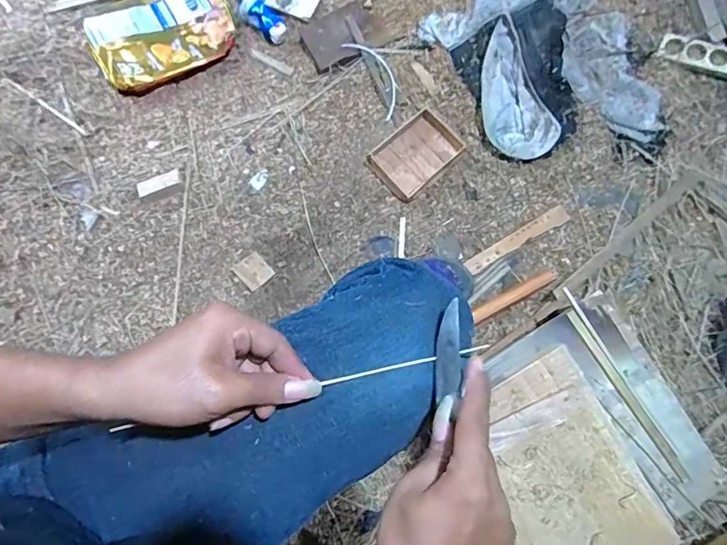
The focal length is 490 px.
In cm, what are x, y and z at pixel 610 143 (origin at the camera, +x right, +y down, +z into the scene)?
(48.2, -25.0, 96.6)

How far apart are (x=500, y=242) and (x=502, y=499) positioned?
2.265 feet

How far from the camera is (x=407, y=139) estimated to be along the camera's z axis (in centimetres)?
97.7

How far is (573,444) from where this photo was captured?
602 millimetres

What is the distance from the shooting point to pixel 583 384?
0.610 m

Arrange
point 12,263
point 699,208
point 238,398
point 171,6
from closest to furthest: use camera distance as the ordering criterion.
point 238,398, point 12,263, point 699,208, point 171,6

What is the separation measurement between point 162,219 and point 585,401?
771 millimetres

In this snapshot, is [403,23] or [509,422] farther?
[403,23]

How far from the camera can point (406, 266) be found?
0.430m

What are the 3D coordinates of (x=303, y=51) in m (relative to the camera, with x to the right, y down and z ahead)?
(-0.123, -0.451, 1.043)

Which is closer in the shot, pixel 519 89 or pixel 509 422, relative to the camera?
pixel 509 422

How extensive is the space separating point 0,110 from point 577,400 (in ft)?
3.670

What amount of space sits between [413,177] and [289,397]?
0.709 meters

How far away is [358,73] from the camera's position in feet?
3.346

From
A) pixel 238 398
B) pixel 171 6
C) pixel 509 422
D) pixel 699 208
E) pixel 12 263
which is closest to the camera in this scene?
pixel 238 398

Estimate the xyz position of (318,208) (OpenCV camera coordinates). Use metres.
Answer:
(-0.085, -0.120, 0.943)

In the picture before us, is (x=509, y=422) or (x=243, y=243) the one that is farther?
(x=243, y=243)

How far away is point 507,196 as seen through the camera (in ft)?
3.182

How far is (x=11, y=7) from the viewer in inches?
42.73

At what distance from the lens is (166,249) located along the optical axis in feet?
3.017

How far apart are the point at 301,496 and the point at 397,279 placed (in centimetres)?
19.0

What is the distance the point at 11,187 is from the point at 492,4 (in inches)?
37.70

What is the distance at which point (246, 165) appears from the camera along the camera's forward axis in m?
0.975
